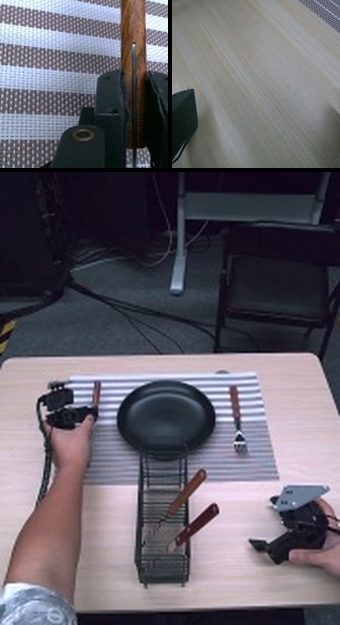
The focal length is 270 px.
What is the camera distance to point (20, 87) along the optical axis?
4.91 inches

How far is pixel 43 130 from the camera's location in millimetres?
120

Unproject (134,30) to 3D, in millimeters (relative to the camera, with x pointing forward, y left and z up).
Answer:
(98, -19, 20)

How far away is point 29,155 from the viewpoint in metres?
0.114

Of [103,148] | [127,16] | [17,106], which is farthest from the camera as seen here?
[17,106]

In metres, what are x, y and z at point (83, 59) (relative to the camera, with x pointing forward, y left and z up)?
(0.140, 0.000, 0.012)

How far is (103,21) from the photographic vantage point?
0.503 feet

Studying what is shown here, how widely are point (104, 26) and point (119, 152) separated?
0.299 feet

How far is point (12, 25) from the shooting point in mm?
136

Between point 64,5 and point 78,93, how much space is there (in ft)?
0.171

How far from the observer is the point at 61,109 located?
0.413ft

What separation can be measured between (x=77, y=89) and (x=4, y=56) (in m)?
0.037

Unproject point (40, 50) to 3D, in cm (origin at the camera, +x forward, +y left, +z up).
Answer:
(13.5, 2.1, 1.7)

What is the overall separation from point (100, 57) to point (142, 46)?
0.047 meters

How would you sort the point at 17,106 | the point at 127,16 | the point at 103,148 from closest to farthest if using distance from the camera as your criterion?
the point at 103,148 → the point at 127,16 → the point at 17,106

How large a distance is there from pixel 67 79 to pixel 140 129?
0.165ft

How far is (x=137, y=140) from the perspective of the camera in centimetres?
9.4

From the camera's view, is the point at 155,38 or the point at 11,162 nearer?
the point at 11,162

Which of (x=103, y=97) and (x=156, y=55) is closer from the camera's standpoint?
(x=103, y=97)

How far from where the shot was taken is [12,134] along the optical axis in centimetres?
11.6

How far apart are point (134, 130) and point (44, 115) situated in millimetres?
46

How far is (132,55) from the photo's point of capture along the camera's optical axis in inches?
3.68
